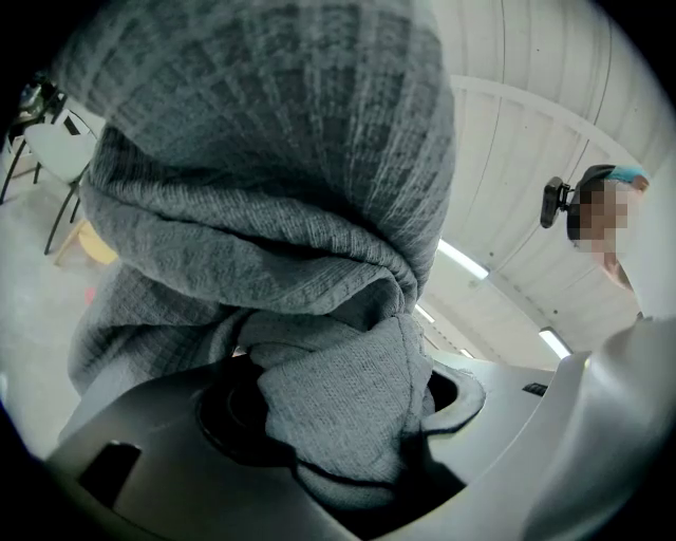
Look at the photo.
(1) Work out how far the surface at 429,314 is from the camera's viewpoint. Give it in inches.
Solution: Roughly 150.4 inches.
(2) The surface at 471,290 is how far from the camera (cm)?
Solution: Estimated at 231.2 centimeters.
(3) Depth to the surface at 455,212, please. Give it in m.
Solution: Roughly 1.772 meters.
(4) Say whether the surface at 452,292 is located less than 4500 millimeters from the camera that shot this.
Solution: Yes.
